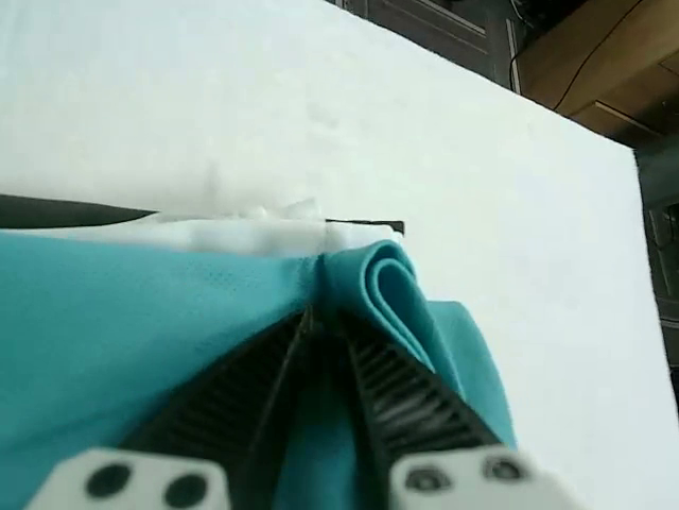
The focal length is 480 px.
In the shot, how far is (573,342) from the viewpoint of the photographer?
27.2 cm

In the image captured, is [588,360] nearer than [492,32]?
Yes

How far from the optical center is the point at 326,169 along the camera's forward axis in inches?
8.66

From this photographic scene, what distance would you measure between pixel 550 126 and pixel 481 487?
303 millimetres

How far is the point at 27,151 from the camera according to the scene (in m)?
0.159

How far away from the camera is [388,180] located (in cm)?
23.8

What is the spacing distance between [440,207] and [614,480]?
0.174 meters

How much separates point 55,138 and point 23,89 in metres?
0.020

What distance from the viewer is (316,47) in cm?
24.0

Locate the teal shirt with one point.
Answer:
[128, 308]

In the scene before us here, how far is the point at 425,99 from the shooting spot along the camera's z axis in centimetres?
27.0

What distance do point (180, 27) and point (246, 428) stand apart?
0.179m

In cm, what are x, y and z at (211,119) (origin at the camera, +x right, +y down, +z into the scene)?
(-5.7, -5.6, 19.8)

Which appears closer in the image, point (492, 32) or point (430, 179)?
point (430, 179)

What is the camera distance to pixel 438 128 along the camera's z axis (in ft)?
0.878

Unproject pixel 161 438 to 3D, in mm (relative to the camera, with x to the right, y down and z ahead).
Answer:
(-33, 32, 85)

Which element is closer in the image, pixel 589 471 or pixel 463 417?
pixel 463 417

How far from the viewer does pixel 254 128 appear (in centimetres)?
20.7
